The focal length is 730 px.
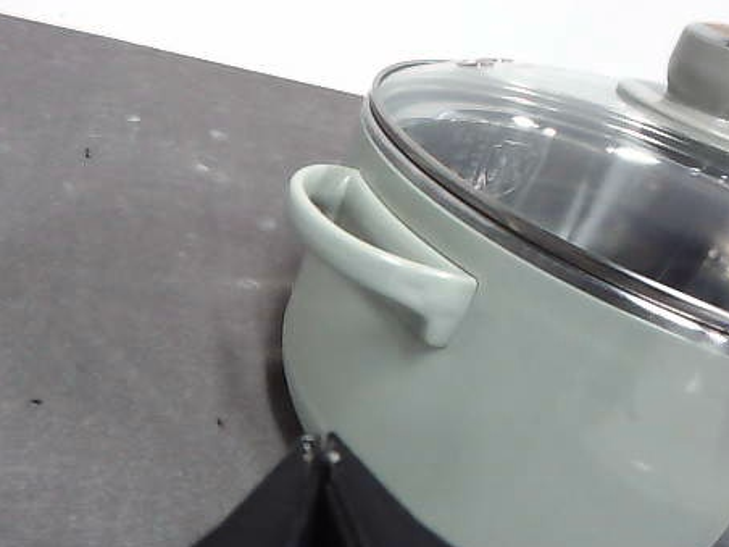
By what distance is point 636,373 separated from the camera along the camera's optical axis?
0.20 m

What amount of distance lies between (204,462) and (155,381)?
0.05 meters

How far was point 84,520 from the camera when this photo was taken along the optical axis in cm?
24.7

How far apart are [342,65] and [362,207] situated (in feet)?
1.89

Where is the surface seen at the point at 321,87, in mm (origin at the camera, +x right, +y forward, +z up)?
(-45, 770, 192)

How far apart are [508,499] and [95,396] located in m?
0.17

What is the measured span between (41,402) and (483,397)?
0.581ft

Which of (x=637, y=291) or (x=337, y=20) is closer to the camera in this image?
(x=637, y=291)

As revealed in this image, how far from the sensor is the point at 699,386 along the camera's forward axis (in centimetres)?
20.2

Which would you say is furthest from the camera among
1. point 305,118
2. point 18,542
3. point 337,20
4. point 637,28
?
point 637,28

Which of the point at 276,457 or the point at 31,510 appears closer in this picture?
the point at 31,510

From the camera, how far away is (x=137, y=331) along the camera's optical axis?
1.124ft

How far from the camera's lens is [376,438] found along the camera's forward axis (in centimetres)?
25.7

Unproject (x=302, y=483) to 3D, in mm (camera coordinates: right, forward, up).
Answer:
(-9, 108, -31)

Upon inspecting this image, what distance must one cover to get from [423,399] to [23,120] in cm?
38.9

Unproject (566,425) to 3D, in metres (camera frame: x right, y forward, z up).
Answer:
(0.059, 0.216, -0.044)

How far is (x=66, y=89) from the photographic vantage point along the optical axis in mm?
563

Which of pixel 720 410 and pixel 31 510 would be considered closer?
pixel 720 410

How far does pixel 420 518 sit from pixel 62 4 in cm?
62.5

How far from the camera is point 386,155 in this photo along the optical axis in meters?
0.25

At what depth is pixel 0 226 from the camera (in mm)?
380

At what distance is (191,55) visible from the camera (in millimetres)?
738

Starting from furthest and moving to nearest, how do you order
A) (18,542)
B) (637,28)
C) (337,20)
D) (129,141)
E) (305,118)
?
(637,28), (337,20), (305,118), (129,141), (18,542)
